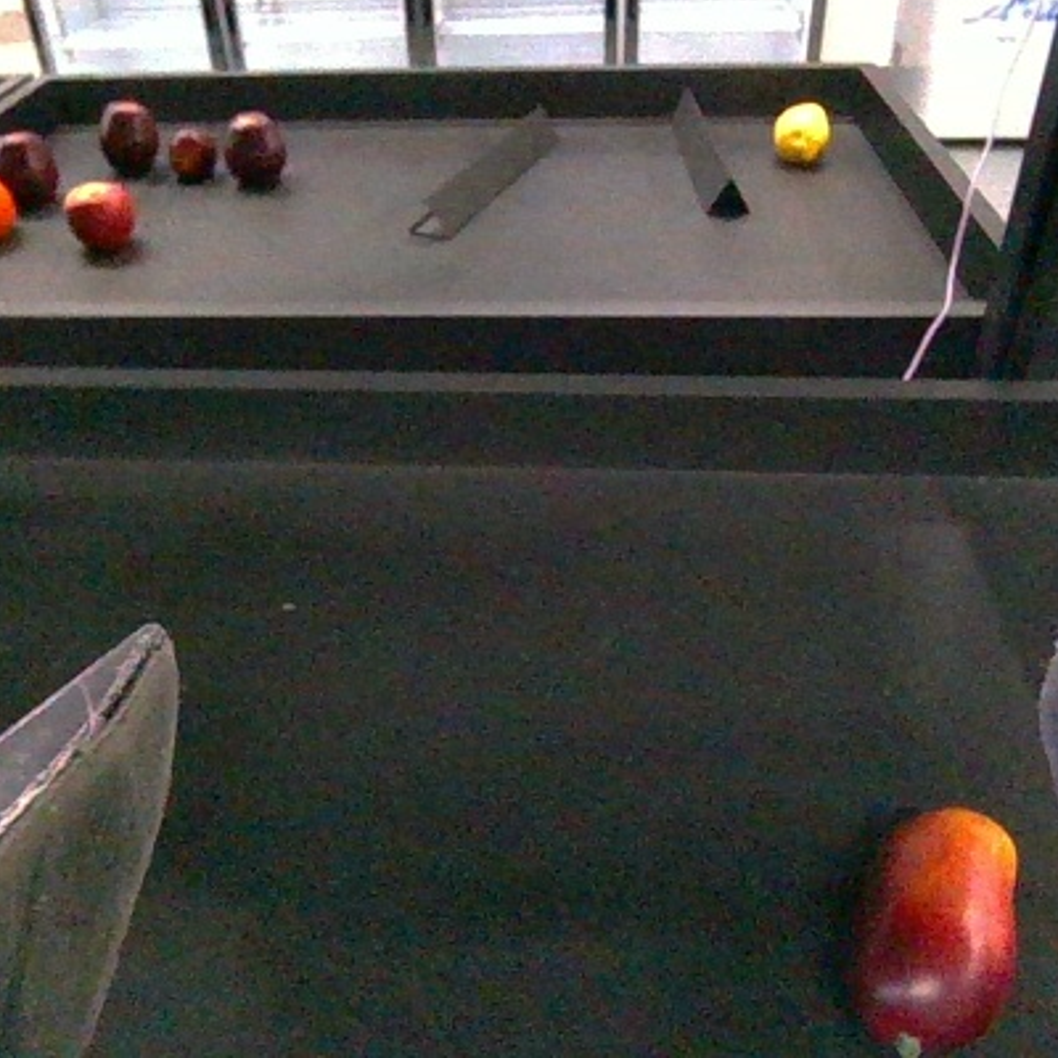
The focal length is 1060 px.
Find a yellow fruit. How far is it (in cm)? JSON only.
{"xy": [800, 130], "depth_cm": 131.4}
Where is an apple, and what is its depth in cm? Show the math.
Pixel: (130, 138)
Edge pixels: (129, 101), (129, 175)
Apparent span = 175 - 101 = 74 px
Actual span ≈ 9.4 cm
Distance from the camera = focal length × actual span / apparent span = 1060 × 9.4 / 74 = 134.6 cm
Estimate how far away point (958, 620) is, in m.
0.675
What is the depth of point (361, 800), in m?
0.566
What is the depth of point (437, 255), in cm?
113.9
